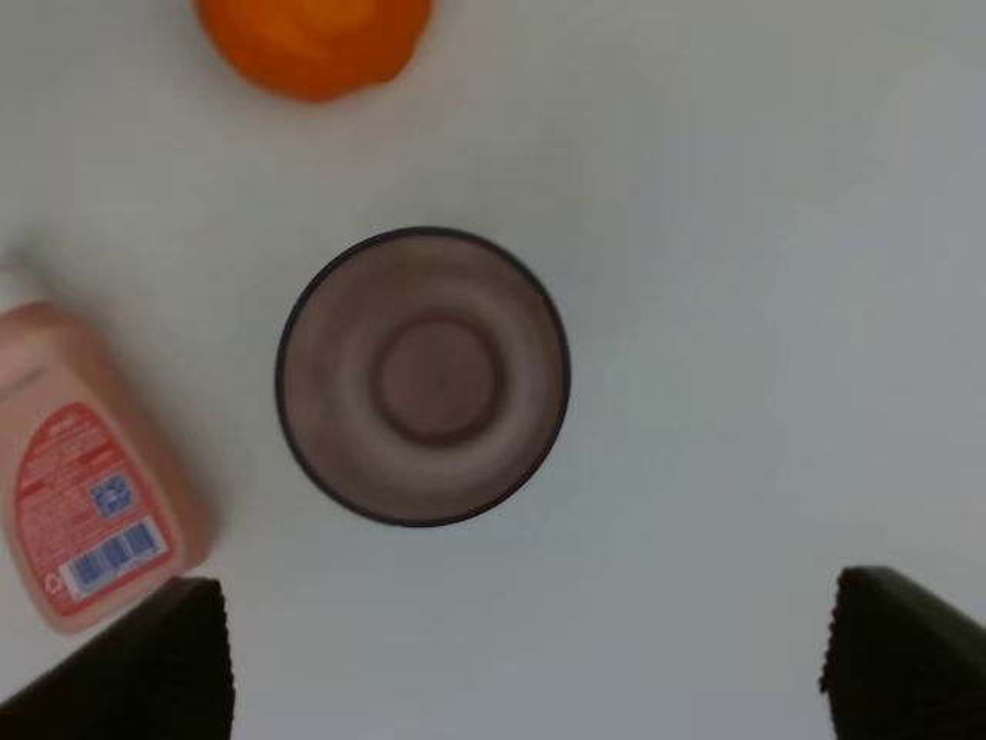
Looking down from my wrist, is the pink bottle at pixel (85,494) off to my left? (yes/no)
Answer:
yes
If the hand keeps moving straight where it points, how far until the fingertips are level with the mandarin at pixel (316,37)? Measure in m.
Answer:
0.18 m
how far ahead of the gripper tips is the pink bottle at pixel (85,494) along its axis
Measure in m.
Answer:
0.14 m
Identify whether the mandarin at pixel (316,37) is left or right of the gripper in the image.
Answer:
left
